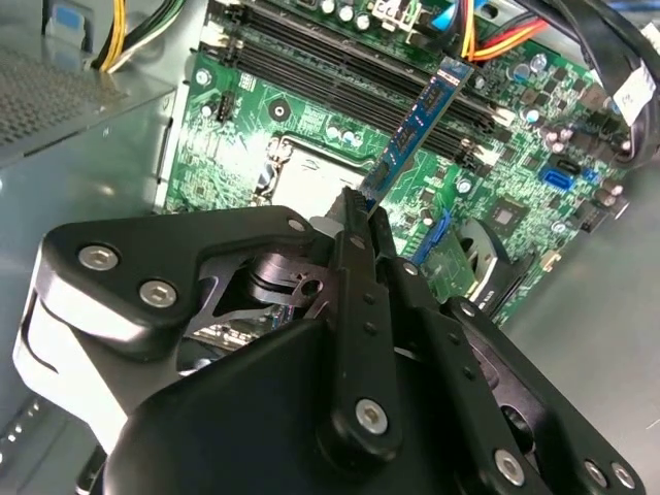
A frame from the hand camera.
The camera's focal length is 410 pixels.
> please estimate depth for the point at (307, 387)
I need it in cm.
7.4 centimeters.
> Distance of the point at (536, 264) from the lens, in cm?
26.2 centimeters.
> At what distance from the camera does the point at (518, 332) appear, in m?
0.276 meters.
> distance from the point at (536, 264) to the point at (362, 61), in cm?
16.7 centimeters.
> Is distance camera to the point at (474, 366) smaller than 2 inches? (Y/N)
N.
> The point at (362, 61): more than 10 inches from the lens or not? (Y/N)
N.
